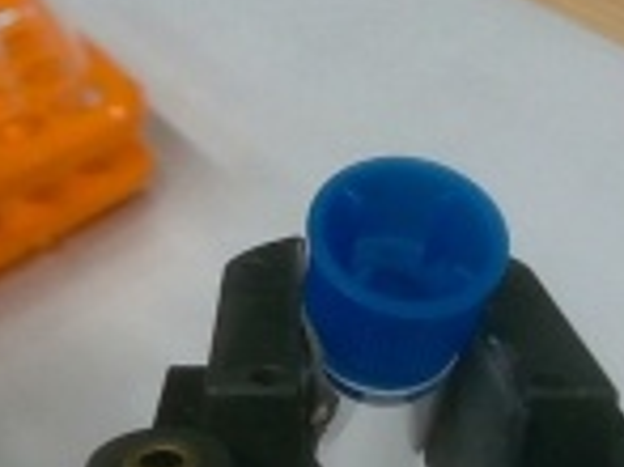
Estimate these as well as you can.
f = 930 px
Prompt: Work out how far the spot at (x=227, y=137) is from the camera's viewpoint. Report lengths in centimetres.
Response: About 37.0cm.

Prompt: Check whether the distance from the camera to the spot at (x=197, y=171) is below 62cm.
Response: Yes.

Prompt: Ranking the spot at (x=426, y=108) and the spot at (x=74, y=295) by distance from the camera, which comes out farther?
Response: The spot at (x=426, y=108).

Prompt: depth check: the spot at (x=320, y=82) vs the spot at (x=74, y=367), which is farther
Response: The spot at (x=320, y=82).

